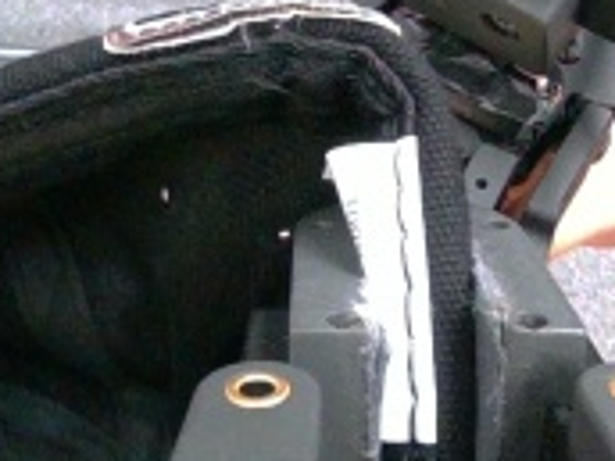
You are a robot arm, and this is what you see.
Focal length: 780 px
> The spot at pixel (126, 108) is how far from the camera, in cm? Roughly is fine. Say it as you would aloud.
nine centimetres
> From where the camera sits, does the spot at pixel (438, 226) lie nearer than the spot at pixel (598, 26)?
yes
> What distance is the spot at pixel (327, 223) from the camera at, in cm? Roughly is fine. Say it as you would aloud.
eleven centimetres
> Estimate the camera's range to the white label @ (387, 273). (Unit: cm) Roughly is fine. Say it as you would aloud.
nine centimetres
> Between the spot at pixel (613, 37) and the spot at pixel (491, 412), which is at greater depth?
the spot at pixel (613, 37)
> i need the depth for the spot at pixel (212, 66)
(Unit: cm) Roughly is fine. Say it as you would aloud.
nine centimetres
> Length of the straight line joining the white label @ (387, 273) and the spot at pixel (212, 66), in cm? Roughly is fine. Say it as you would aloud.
three centimetres
